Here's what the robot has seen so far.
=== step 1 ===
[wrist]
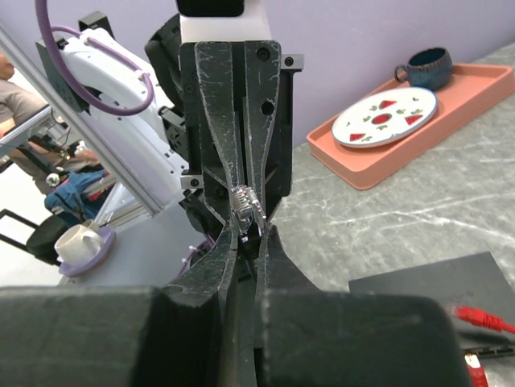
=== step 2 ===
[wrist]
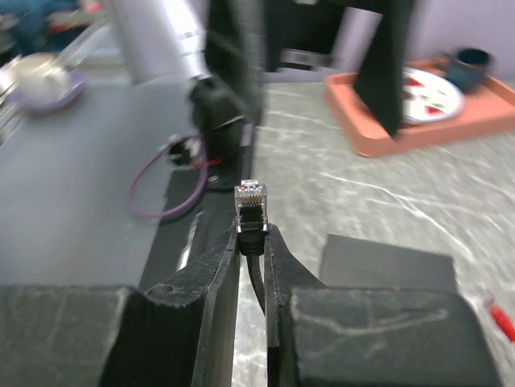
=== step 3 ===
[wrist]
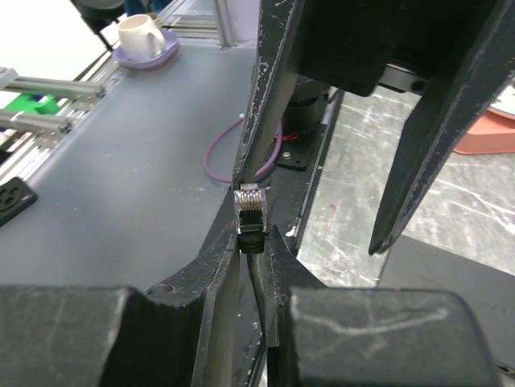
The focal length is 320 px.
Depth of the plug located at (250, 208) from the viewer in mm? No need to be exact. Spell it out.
One hundred twenty-two millimetres.
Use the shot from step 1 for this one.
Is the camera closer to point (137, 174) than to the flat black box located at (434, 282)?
No.
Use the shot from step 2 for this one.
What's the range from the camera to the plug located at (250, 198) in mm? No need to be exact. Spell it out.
One hundred twenty-nine millimetres.
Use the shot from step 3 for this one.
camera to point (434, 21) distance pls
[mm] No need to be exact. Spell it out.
One hundred twenty-one millimetres.
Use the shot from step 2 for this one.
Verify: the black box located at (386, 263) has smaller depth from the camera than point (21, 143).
Yes.
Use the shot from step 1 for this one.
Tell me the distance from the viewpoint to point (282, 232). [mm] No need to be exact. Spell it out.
Five hundred sixty-nine millimetres.
